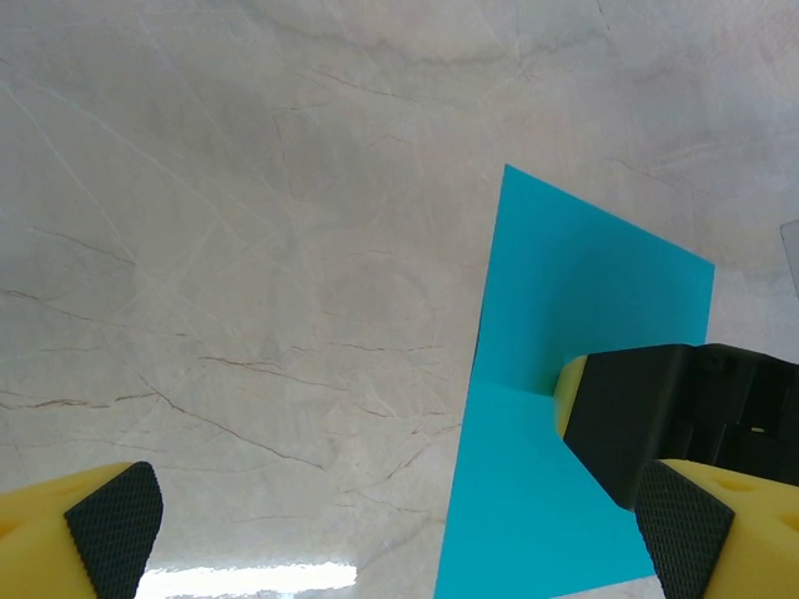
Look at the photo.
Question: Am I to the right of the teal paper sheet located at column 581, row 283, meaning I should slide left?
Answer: nope

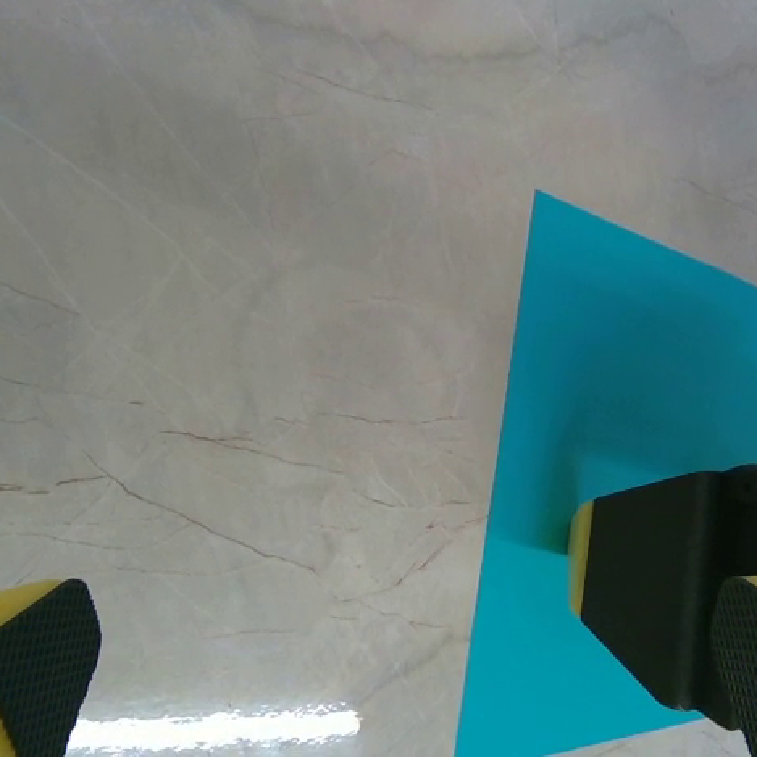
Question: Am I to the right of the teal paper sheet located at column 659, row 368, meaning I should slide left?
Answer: nope

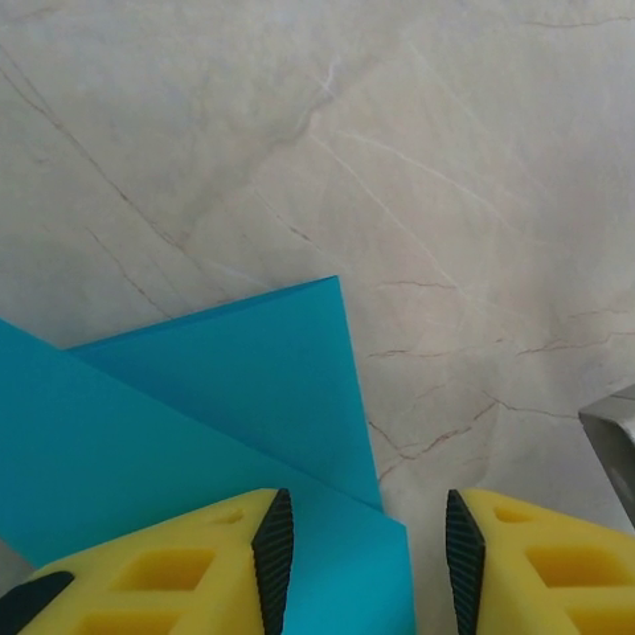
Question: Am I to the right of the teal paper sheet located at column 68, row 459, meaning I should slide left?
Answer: yep

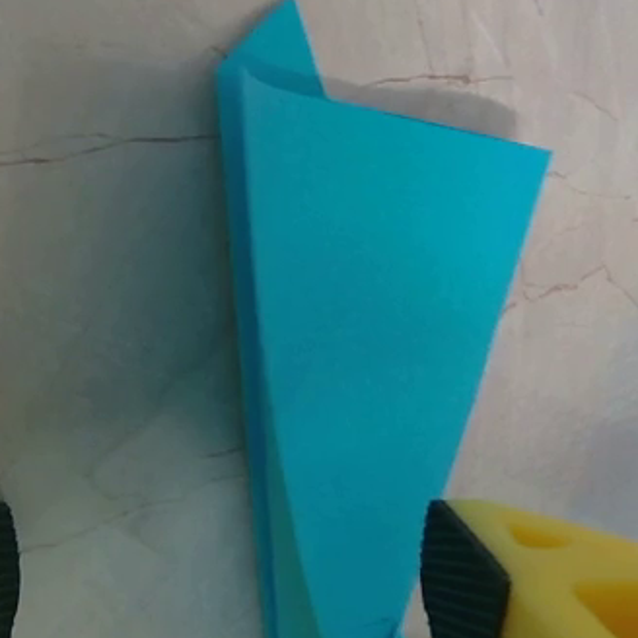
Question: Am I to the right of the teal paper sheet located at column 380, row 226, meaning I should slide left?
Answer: nope

